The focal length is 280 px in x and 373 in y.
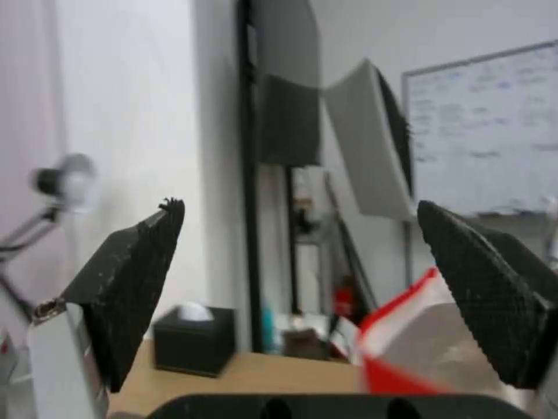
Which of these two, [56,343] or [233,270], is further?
[233,270]

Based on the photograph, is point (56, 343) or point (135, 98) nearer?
point (56, 343)

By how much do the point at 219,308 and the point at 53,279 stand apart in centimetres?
71.3

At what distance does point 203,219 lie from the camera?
83.1 cm

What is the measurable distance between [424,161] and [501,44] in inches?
38.80

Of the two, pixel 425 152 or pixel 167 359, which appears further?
pixel 425 152

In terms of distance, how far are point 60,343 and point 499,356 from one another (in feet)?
0.368

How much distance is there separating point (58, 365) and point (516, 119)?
3149mm

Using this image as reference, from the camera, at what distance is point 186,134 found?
2.749 ft

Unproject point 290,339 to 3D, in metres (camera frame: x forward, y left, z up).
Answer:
(1.055, -0.040, -0.365)

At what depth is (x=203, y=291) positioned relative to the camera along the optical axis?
832mm

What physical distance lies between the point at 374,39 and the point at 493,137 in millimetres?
1226

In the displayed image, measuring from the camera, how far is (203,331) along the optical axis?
2.396ft

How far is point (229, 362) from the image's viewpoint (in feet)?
2.458

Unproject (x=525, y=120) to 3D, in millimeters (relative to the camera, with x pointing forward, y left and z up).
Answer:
(2365, -2055, 555)

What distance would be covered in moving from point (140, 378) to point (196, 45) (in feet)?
2.203

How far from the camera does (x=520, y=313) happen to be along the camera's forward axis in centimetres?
7.0

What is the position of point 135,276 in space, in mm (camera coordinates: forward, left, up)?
(88, 45, -16)

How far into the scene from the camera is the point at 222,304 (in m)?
0.863

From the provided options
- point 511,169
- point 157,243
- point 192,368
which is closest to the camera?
point 157,243

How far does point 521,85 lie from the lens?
2.354m

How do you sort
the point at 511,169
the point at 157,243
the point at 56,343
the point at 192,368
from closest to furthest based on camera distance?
the point at 56,343 < the point at 157,243 < the point at 192,368 < the point at 511,169

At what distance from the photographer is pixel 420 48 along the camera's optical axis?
8.728 ft
